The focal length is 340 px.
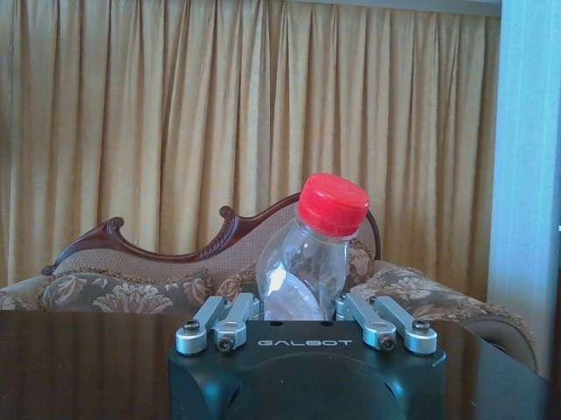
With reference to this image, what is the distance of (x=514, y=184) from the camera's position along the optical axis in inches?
72.12

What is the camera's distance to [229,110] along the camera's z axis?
89.84 inches

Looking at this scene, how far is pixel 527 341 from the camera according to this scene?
0.95m

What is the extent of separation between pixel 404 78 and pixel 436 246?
1193mm

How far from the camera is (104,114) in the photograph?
7.345 feet

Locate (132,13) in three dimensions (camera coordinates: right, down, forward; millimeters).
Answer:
(-945, -1306, 2231)

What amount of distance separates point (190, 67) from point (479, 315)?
7.039 feet

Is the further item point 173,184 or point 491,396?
point 173,184

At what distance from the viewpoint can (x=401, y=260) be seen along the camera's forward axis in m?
2.40

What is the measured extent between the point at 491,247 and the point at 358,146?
1026mm

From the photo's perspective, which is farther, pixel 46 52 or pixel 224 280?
pixel 46 52

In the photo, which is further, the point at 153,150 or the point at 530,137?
the point at 153,150

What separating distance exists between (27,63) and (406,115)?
2.53 m

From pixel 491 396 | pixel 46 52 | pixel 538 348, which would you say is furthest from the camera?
pixel 46 52

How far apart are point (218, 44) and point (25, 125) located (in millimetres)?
1357

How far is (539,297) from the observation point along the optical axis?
1.64 meters

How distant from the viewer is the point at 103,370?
0.40 meters

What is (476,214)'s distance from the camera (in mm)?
2435

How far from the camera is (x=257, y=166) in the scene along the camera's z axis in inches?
89.45

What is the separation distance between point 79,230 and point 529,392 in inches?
96.14

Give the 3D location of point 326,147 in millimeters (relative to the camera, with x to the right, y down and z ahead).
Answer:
(342, -447, 2370)

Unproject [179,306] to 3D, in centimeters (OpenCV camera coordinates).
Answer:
(-42.6, 41.3, 149.3)

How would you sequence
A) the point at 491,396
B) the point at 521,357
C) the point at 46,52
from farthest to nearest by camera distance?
the point at 46,52 → the point at 521,357 → the point at 491,396
